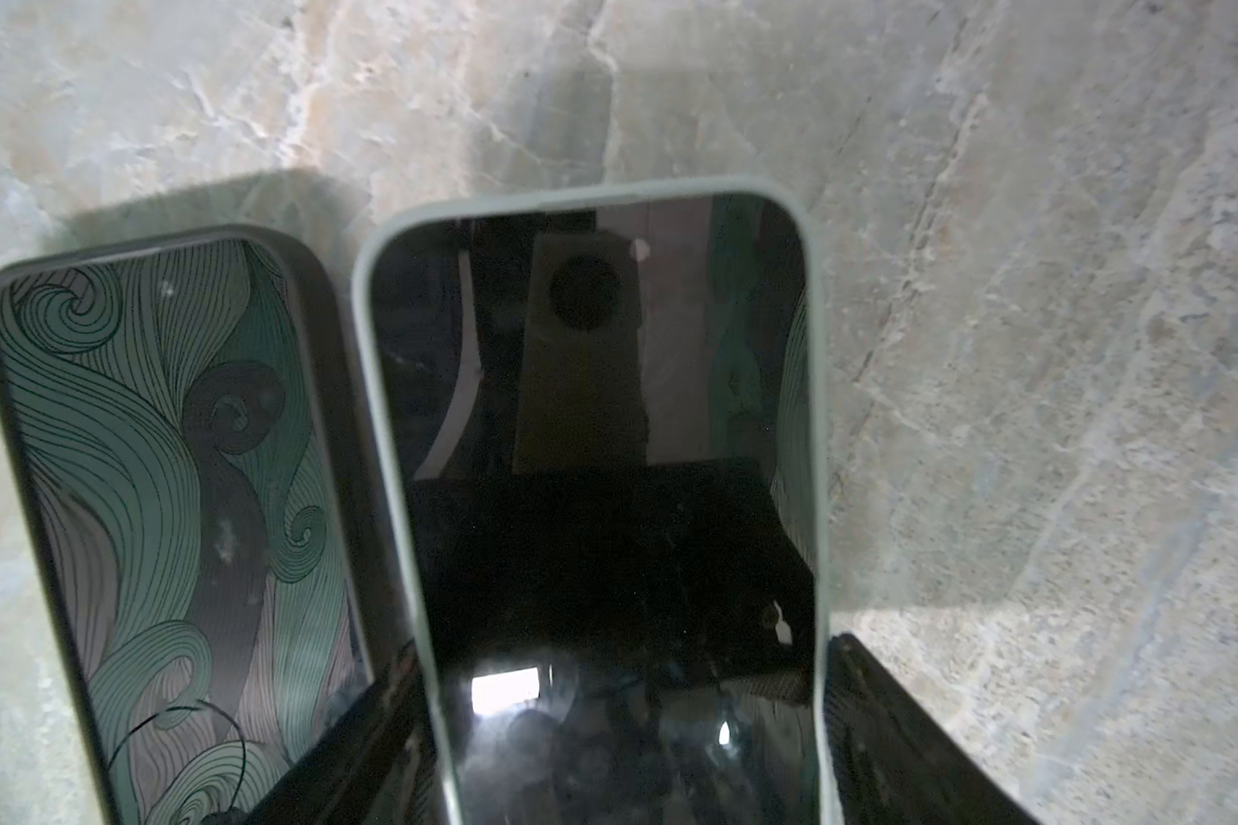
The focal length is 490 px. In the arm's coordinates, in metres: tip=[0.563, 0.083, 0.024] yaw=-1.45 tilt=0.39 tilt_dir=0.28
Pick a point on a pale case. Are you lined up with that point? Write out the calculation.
Pale case: at (595, 483)
Where the gripper would land: (626, 663)
Gap right in the image ≈ -0.006 m
Gap up in the image ≈ 0.034 m
Image right, in the arm's axes = (cos(yaw), sin(yaw)) = (cos(-1.45), sin(-1.45)) = (0.121, -0.993)
Image up, in the arm's axes = (-sin(yaw), cos(yaw)) = (0.993, 0.121)
Move = gap right × image right + gap up × image up = -0.006 × (0.121, -0.993) + 0.034 × (0.993, 0.121) = (0.033, 0.010) m
Target = tip + move = (0.563, 0.083) + (0.033, 0.010) = (0.596, 0.093) m
Distance to move = √(0.033² + 0.010²) = 0.034 m
Lined up (within 0.02 m)? 0.034 ≥ 0.02, so no
